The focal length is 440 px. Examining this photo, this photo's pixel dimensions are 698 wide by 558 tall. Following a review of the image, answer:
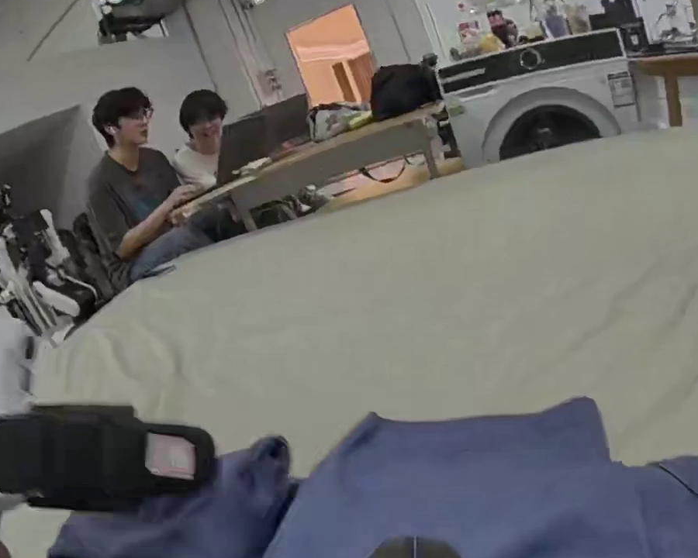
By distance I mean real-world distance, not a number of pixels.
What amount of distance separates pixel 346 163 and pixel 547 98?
2.202ft

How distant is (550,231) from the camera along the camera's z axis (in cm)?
52.2

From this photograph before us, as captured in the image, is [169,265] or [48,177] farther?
[48,177]

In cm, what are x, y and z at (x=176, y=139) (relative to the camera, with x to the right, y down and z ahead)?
(-231.8, -189.5, 554.3)

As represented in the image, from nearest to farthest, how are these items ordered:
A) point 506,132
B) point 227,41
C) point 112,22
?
1. point 506,132
2. point 112,22
3. point 227,41

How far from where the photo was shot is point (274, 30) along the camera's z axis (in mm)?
6027

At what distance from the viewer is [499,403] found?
11.15 inches

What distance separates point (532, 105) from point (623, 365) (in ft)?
3.918

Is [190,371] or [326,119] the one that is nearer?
[190,371]

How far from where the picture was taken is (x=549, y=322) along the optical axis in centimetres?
34.7

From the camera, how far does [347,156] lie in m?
1.401

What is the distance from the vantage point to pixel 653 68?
102.2 centimetres

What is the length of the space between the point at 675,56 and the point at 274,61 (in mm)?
6220

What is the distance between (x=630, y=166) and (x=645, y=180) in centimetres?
10.6

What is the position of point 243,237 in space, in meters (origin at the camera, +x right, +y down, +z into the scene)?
(-0.330, -0.134, 1.370)

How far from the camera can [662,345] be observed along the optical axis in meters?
0.261

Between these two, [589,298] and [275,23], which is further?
[275,23]

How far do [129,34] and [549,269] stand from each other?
6.988 meters

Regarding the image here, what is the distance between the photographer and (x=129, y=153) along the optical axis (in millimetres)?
1697

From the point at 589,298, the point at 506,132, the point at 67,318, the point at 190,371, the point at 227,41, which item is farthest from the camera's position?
the point at 227,41

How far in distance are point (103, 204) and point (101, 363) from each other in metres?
1.098

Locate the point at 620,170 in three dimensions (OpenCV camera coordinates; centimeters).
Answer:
(46.2, -20.6, 66.2)

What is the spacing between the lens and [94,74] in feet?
15.197
